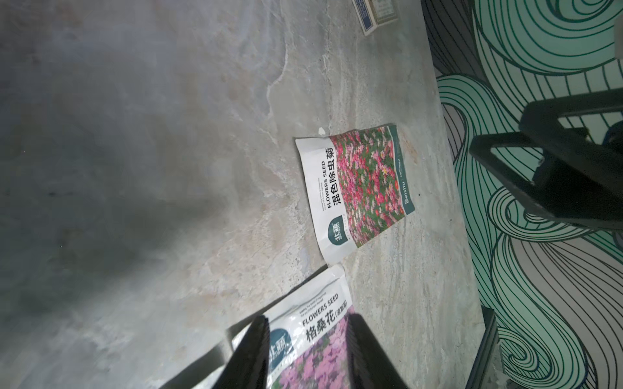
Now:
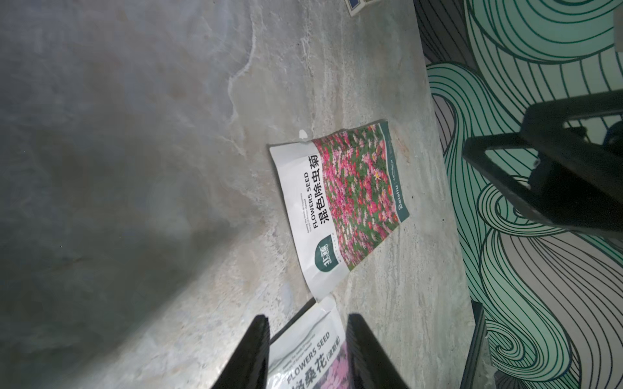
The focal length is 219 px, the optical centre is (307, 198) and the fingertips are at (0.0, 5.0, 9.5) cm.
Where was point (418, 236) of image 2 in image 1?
[424, 230]
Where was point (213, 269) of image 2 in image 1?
[251, 226]
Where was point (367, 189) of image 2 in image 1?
[375, 181]
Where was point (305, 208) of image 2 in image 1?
[321, 190]
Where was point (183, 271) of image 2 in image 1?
[231, 224]
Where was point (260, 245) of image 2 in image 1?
[285, 214]
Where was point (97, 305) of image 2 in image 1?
[177, 236]
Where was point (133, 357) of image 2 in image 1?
[197, 277]
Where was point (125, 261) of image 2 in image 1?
[195, 210]
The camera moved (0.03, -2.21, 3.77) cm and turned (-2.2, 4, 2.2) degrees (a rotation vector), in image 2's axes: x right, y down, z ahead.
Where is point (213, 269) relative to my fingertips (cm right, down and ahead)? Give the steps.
In image 1: (251, 226)
Lens distortion: small
Without the rotation = (251, 226) rotated by (2.2, -4, -2.2) degrees = (236, 220)
Parallax in y = 220 - 269 = -49 px
Pixels from centre = 220 - 198 = 22 px
Depth = (focal length * move down - pixels from centre * move ahead) / parallax = (219 * (-2.21) - 22 * 3.77) / (-49) = (-483.99 - 82.94) / (-49) = -566.93 / (-49) = 11.6 cm
Right of the camera: about -5.0 cm
Down from the camera: about 3.6 cm
From the fingertips = (right, down, depth) - fingertips = (-5.0, 3.6, 11.6) - (0.0, 5.0, 9.5) = (-5.0, -1.4, 2.1) cm
Is that point where the fingertips would close? no
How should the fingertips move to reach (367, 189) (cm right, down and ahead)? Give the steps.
In image 1: (375, 181)
Lens distortion: small
Without the rotation = (375, 181) rotated by (2.2, -4, -2.2) degrees = (358, 171)
Parallax in y = 171 - 189 = -18 px
Pixels from centre = 171 - 198 = -27 px
Depth = (focal length * move down - pixels from centre * move ahead) / parallax = (219 * (-2.21) - (-27) * 3.77) / (-18) = (-483.99 - (-101.79)) / (-18) = -382.2 / (-18) = 21.2 cm
Right of the camera = (x - centre x) * depth / focal length = (367 - 307) * 21.2 / 219 = 5.8 cm
Down from the camera = (y - centre y) * depth / focal length = (189 - 198) * 21.2 / 219 = -0.9 cm
From the fingertips = (right, down, depth) - fingertips = (5.8, -0.9, 21.2) - (0.0, 5.0, 9.5) = (5.8, -5.9, 11.7) cm
Is that point where the fingertips would close? no
